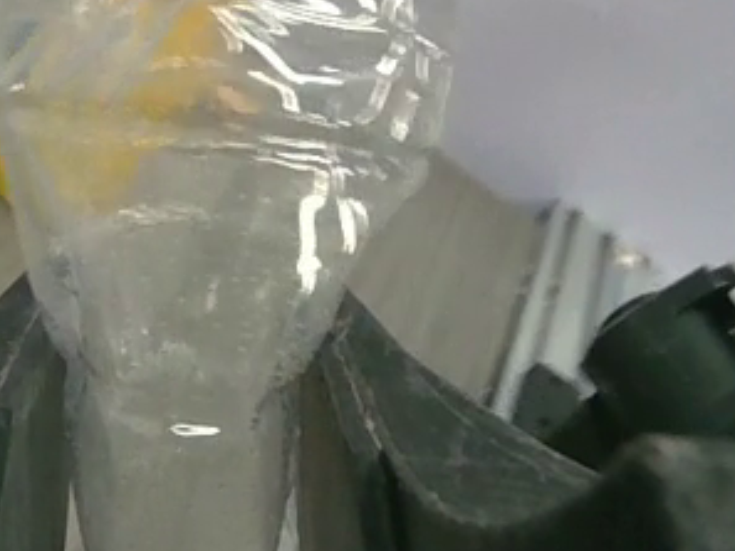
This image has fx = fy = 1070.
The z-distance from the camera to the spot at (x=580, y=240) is 81.0 centimeters.
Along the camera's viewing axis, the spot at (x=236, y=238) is 11.0 centimeters out.
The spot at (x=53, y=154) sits 10.8 centimeters from the camera.
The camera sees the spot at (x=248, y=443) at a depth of 11.8 centimeters.
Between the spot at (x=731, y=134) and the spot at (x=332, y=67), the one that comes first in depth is the spot at (x=332, y=67).
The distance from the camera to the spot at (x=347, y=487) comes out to 9.4 centimeters.
